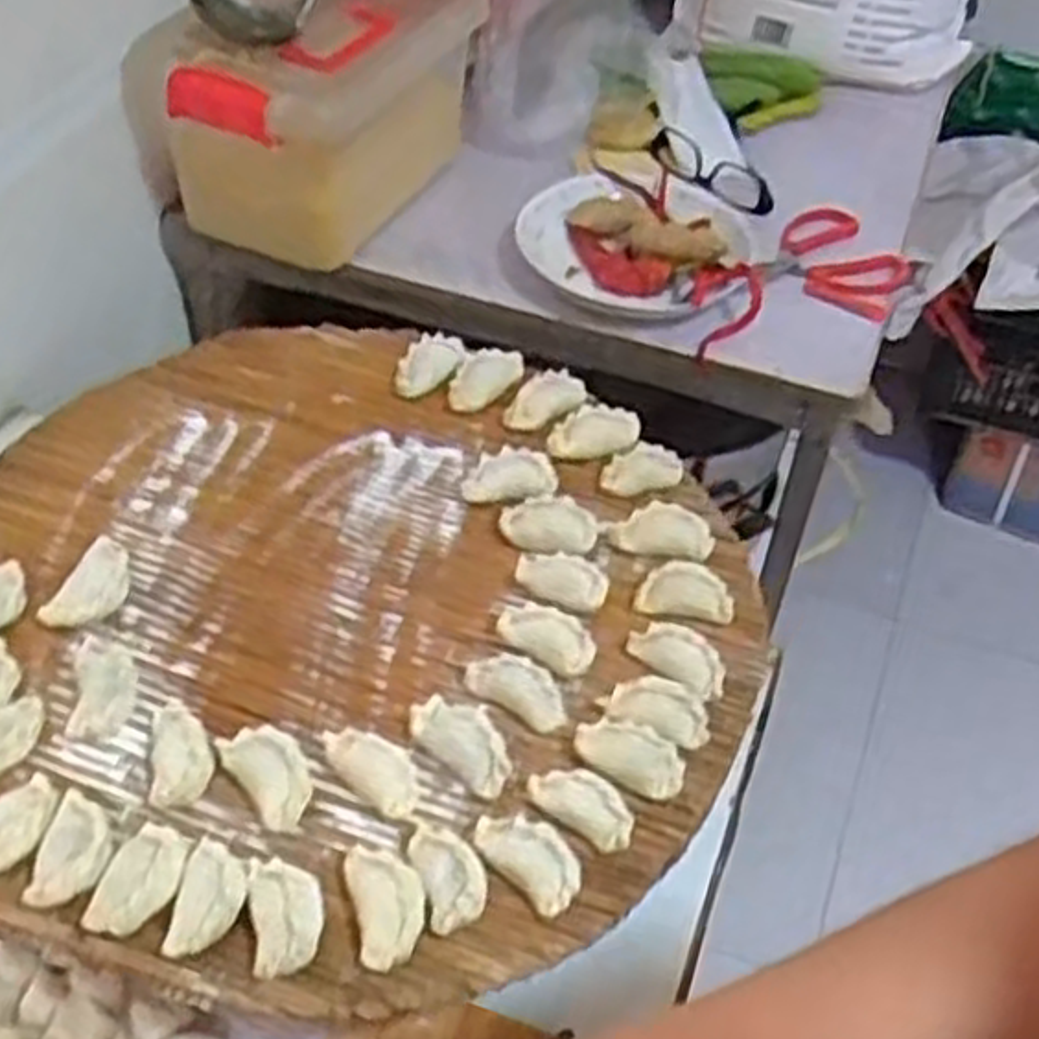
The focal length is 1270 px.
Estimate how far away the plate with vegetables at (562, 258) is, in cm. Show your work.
Edge pixels: (514, 221), (750, 253)
Physical size ≈ 20.6 cm
Apparent size = sqrt((750 - 514)^2 + (253 - 221)^2) = 238 px
Distance from the camera = focal length * physical size / apparent size = 1270 * 20.6 / 238 = 109.9 cm
